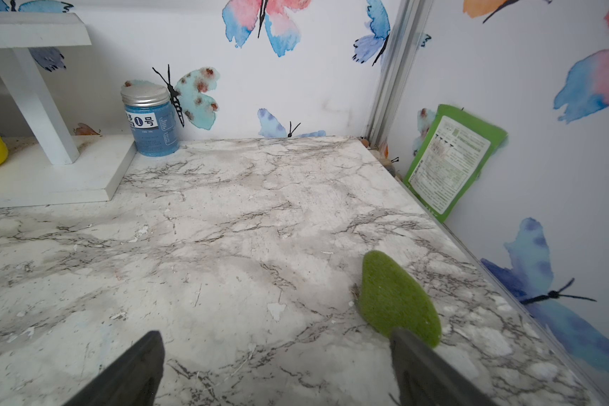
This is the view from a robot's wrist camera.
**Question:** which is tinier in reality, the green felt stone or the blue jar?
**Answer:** green felt stone

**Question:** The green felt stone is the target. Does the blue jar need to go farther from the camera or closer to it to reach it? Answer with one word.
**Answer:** closer

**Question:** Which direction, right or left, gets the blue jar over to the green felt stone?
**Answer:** right

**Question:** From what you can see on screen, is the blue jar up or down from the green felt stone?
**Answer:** up

